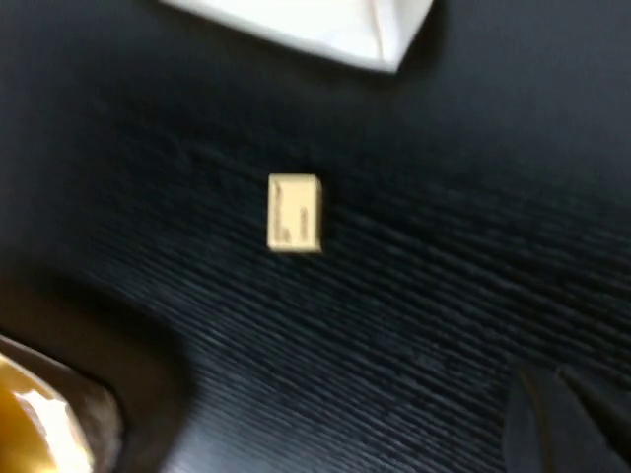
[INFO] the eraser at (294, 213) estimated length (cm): 4
